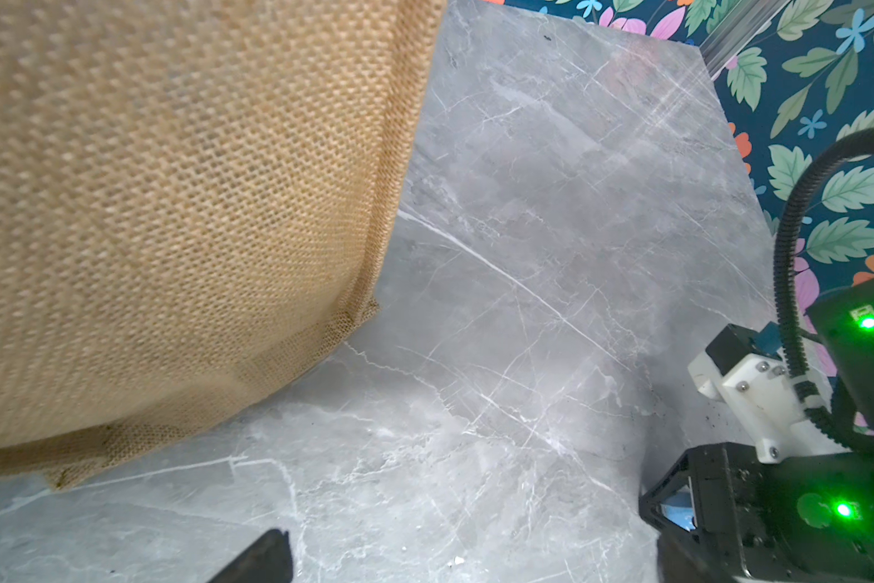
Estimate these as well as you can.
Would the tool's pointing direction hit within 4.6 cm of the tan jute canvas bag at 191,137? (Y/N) N.
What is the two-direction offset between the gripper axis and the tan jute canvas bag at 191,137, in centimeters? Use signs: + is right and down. [-6.1, -8.7]
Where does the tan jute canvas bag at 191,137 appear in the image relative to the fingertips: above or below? Above.
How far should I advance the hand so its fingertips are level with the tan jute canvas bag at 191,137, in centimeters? 2.6
